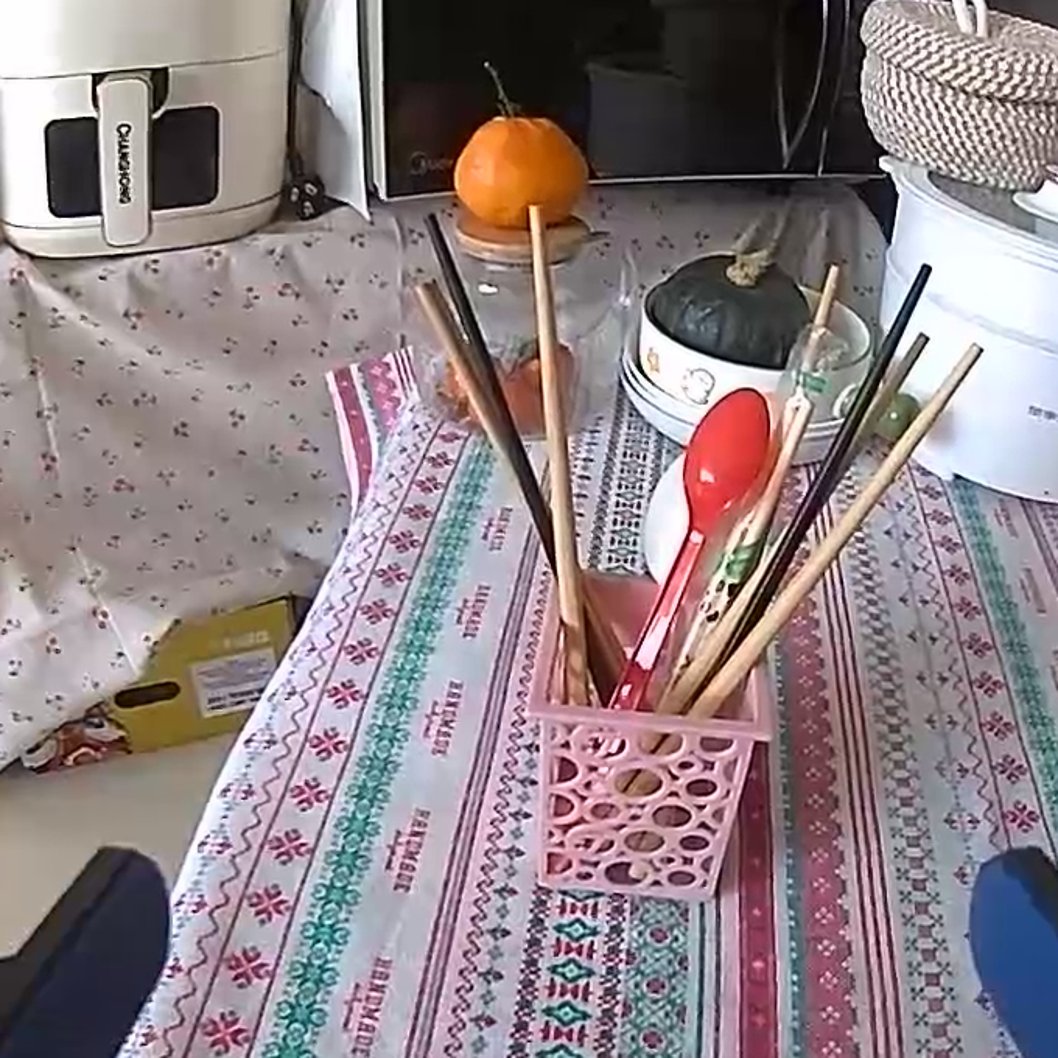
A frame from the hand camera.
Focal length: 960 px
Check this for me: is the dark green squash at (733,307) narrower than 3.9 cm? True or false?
false
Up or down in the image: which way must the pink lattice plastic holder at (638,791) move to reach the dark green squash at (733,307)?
up
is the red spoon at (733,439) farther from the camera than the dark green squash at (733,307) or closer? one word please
closer
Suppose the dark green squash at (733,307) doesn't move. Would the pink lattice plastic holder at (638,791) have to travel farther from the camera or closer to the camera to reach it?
farther
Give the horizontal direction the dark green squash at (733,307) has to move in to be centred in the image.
left
